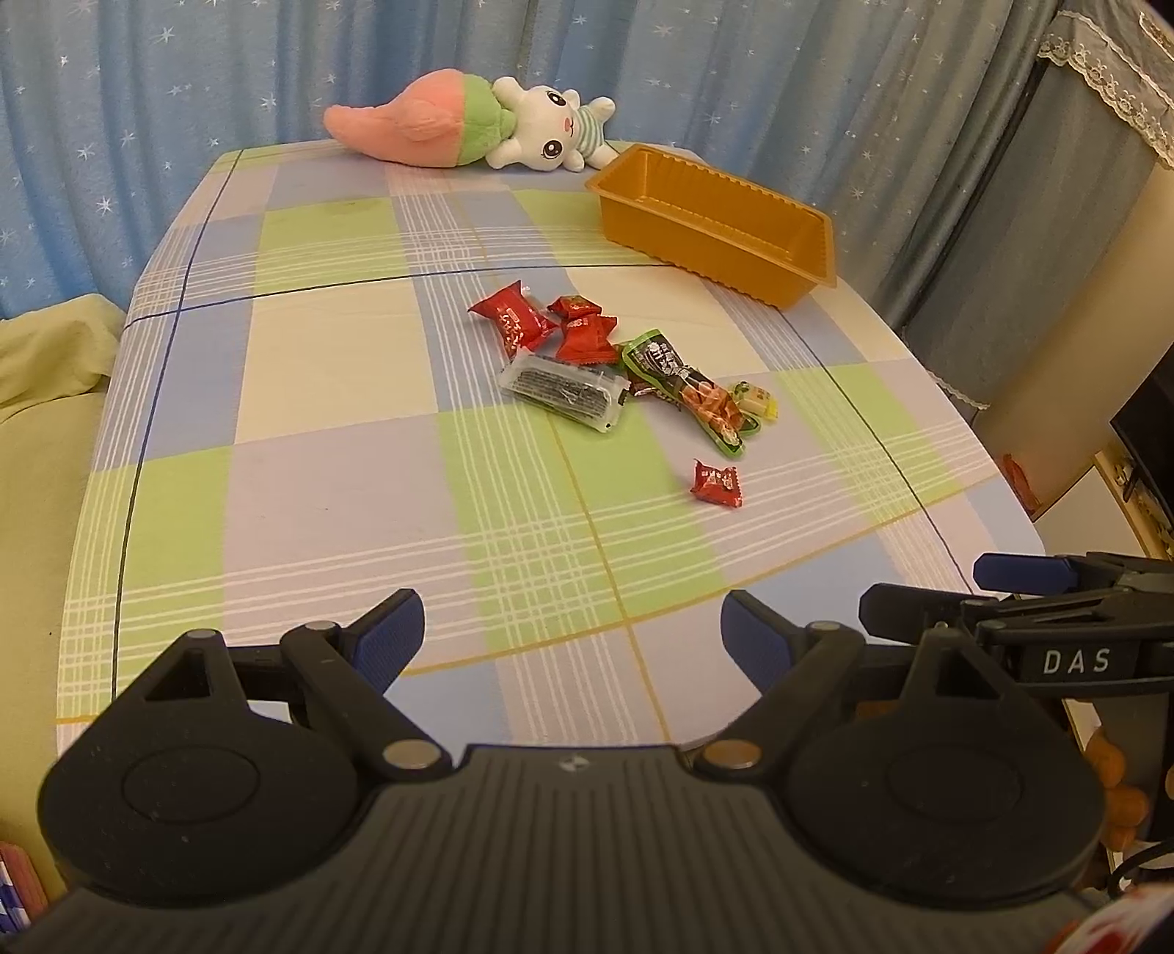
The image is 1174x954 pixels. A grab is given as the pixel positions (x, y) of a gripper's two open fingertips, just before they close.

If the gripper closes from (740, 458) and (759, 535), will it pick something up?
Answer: No

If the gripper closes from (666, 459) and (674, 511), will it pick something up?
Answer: No

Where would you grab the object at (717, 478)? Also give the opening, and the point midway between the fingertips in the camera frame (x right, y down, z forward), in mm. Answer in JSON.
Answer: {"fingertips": [[712, 456], [724, 526]], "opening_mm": 59, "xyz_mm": [101, 17, 368]}

